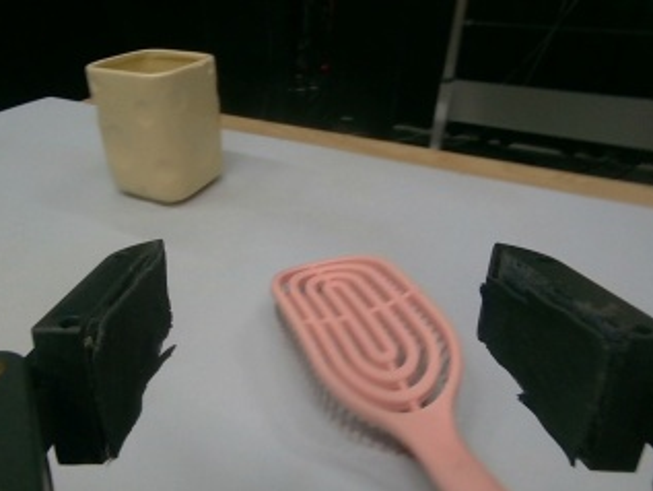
I'd like to know the width of the beige holder.
(A) 183mm (B) 99mm
B
What's the spatial distance between the pink hairbrush at pixel (375, 335) and the beige holder at pixel (151, 85)?
(A) 89mm (B) 146mm (C) 393mm (D) 240mm
D
How far off is the pink hairbrush from whoever took this picture?
(A) 358mm (B) 219mm
B
What distance is the beige holder from the camera at?
(A) 526mm (B) 327mm (C) 203mm
B
